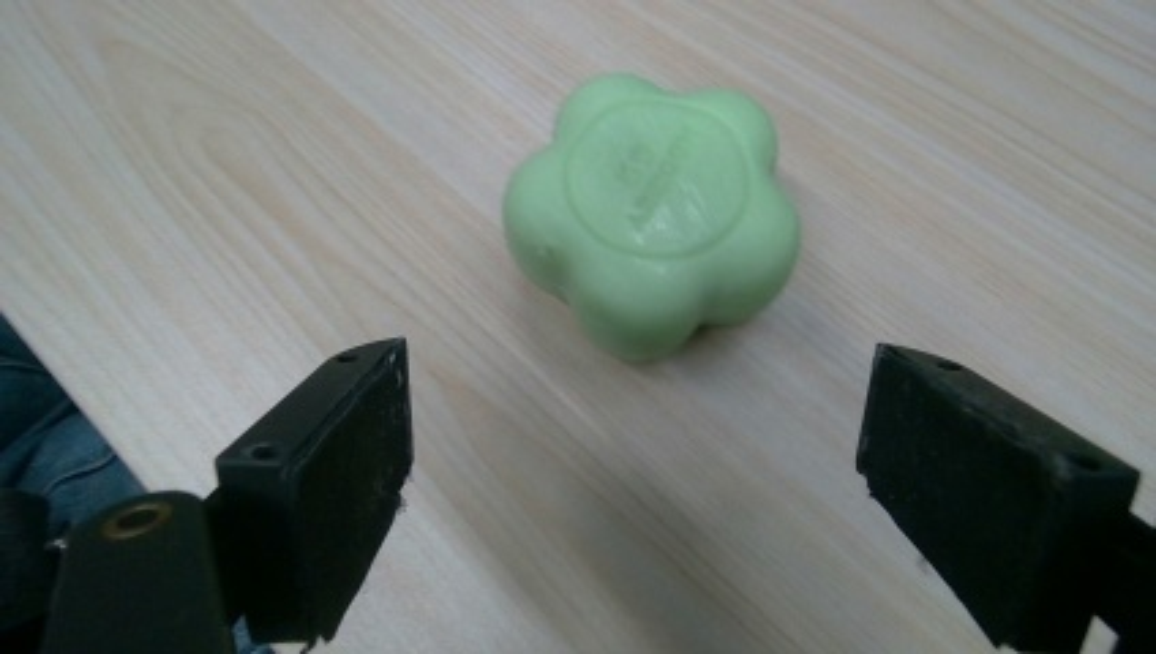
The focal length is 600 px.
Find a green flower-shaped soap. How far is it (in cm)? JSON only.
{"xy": [652, 224], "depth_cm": 12.0}
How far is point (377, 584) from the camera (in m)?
0.135
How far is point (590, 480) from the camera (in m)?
0.141
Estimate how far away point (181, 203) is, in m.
0.167
